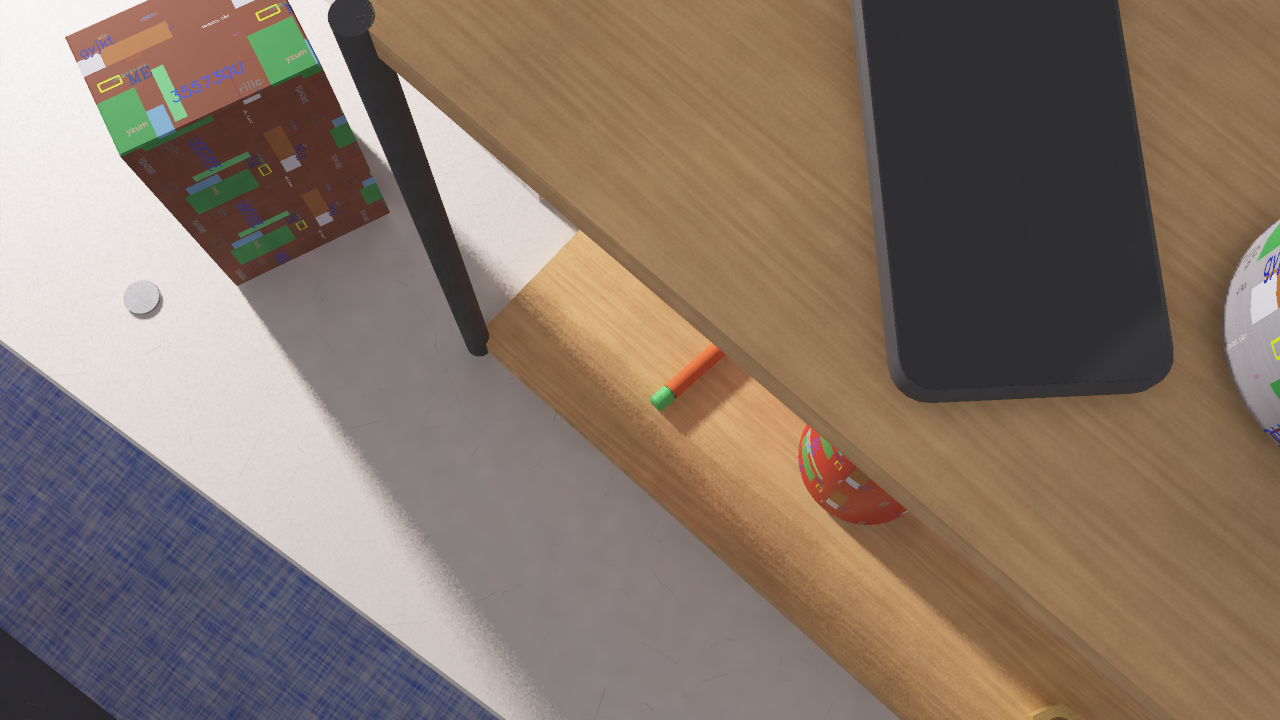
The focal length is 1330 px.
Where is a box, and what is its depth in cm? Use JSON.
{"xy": [230, 127], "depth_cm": 55.4}
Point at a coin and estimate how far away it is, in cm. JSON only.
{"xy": [142, 297], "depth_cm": 69.0}
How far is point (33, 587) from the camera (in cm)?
150.1
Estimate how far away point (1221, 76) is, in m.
0.363
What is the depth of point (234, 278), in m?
0.684
